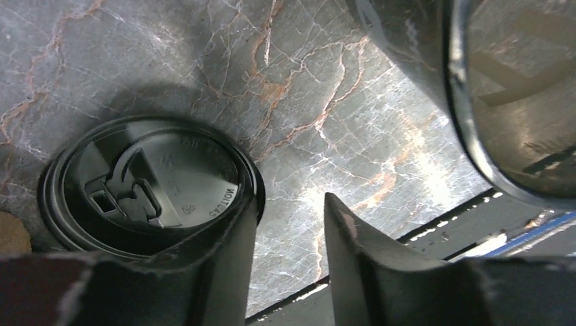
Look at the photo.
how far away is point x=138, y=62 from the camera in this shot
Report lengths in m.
About 0.12 meters
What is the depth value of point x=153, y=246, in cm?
About 16 centimeters
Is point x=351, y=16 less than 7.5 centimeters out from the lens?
No
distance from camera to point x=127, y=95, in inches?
About 5 inches
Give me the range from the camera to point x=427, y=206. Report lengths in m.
About 0.19 meters
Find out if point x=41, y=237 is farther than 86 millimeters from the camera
Yes
